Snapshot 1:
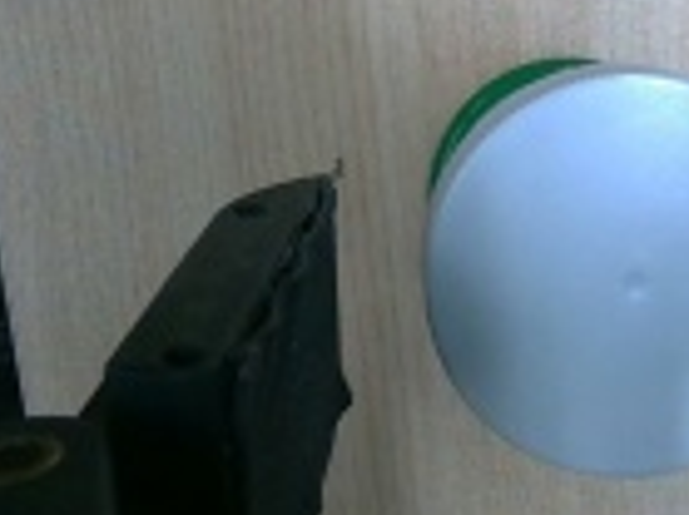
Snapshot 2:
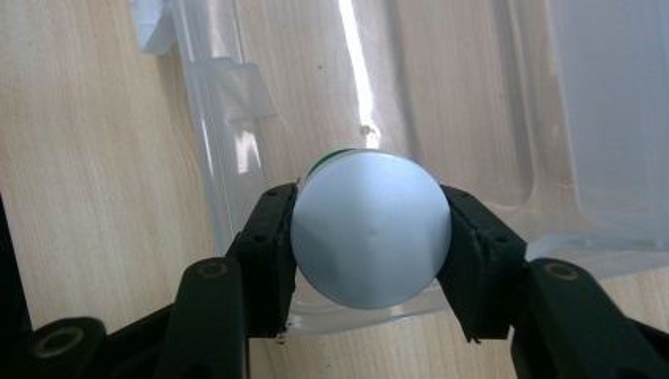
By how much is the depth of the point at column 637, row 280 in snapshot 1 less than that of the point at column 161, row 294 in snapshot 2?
11.5 cm.
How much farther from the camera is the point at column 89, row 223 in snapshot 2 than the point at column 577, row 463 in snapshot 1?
10.6 cm.
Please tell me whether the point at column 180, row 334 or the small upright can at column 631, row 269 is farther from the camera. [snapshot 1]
The small upright can at column 631, row 269.
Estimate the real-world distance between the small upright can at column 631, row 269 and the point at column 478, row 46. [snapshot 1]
~6.0 cm.
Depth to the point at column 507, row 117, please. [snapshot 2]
~22.6 cm.
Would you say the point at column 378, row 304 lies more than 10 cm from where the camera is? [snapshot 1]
Yes.
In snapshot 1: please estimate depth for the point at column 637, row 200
~9.9 cm.
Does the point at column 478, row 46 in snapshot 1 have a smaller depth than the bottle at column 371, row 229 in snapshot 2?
No.
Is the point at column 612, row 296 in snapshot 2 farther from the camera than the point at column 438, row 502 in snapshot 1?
Yes.
